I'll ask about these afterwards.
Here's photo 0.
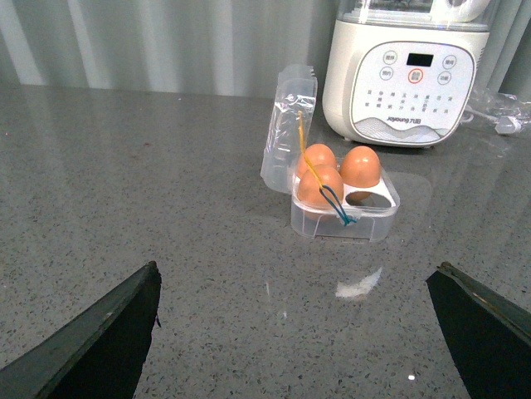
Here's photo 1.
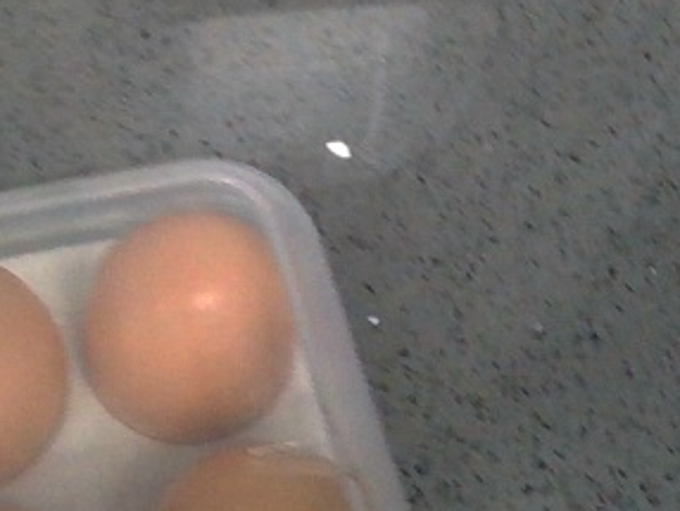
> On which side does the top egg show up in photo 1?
Left
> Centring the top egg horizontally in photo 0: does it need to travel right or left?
Left
